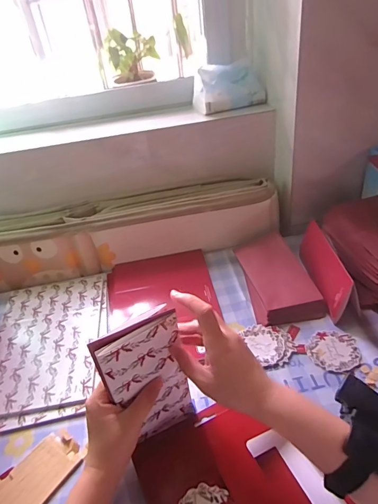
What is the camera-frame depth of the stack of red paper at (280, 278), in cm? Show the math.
Opposite edges: (267, 235), (294, 322)
Actual size across the line of sight: about 15.8 cm
Size in the image = sqrt((294 - 267)^2 + (322 - 235)^2) = 91 px
Focal length: about 370 px
Depth = focal length * actual size / size in the image = 370 * 15.8 / 91 = 64.2 cm
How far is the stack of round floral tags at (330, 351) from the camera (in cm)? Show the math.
Opposite edges: (306, 351), (360, 352)
Actual size across the line of sight: about 7.6 cm
Size in the image = sqrt((360 - 306)^2 + (352 - 351)^2) = 54 px
Depth = focal length * actual size / size in the image = 370 * 7.6 / 54 = 52.1 cm
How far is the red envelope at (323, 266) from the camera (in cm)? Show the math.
Opposite edges: (313, 220), (336, 324)
Actual size across the line of sight: about 17.2 cm
Size in the image = sqrt((336 - 313)^2 + (324 - 220)^2) = 107 px
Depth = focal length * actual size / size in the image = 370 * 17.2 / 107 = 59.5 cm
